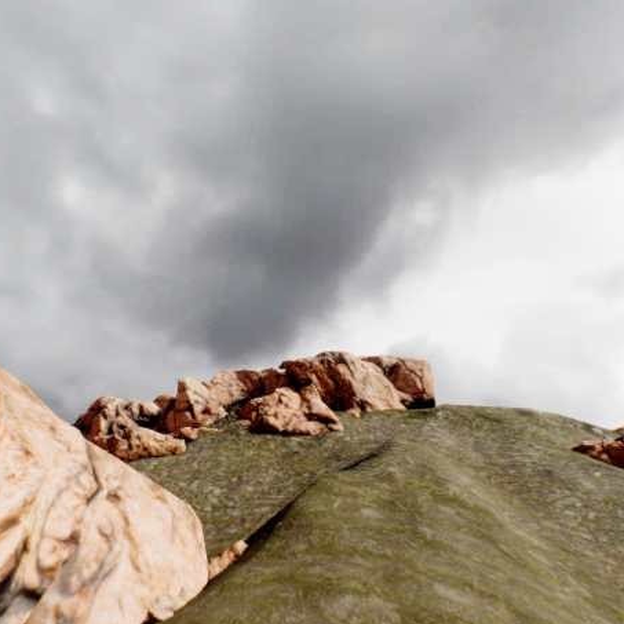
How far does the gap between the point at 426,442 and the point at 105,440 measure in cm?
4125

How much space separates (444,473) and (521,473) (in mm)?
14273

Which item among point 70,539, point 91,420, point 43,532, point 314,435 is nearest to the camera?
point 43,532

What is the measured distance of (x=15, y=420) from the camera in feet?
34.5

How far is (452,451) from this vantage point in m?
47.3

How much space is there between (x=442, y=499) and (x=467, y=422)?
40956mm

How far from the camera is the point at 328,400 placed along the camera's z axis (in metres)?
66.7

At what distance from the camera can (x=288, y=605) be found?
1209 centimetres

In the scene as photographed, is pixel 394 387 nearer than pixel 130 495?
No

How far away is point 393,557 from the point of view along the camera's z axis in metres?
16.0

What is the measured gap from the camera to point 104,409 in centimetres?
6681

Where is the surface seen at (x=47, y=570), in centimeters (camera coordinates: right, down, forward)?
(-613, 606, 904)

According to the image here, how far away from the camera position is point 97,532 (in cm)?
1258

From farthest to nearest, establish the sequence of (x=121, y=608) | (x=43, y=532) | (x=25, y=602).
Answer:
(x=121, y=608) → (x=43, y=532) → (x=25, y=602)

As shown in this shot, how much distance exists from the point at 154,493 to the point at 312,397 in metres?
48.1

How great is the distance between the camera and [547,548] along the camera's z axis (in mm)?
22253

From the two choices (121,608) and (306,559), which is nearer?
(121,608)

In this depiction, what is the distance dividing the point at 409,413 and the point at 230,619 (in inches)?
2250

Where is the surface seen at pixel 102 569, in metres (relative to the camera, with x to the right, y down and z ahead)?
(-6.42, 7.99, 12.12)

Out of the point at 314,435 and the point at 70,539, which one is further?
the point at 314,435

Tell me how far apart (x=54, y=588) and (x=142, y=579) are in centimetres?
363

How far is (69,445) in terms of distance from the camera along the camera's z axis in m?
11.5

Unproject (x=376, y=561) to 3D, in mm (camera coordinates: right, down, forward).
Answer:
(2370, 9302, 15442)
